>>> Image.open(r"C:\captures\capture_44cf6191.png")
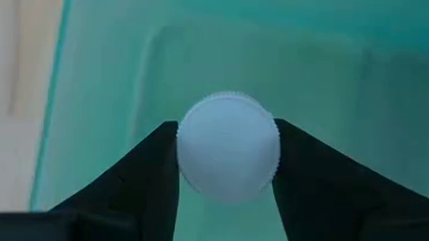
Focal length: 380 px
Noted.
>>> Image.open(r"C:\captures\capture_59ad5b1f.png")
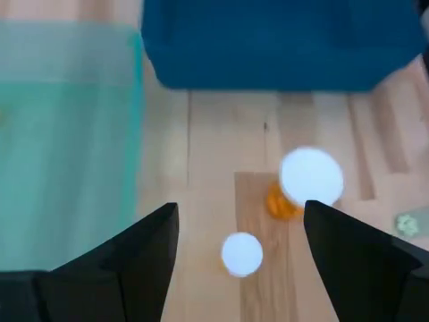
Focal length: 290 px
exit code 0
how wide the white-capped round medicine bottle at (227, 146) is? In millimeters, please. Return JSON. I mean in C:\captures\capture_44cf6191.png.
{"estimate_mm": 25}
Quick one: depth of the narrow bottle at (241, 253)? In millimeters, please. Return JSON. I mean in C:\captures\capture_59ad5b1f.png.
{"estimate_mm": 181}
